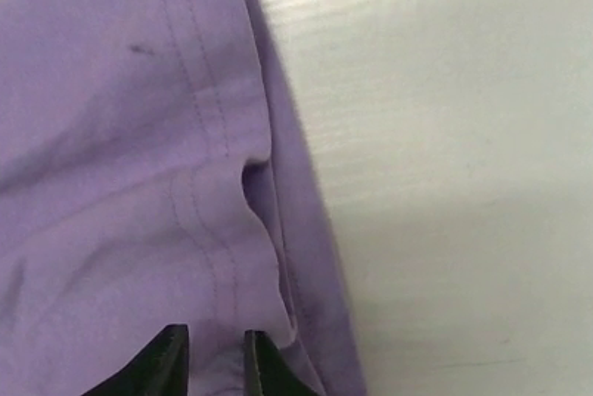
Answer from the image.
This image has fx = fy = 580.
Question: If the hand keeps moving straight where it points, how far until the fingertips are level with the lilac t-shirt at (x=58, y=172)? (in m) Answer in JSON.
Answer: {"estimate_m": 0.053}

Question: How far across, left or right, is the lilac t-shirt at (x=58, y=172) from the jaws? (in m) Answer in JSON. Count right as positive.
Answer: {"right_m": -0.048}

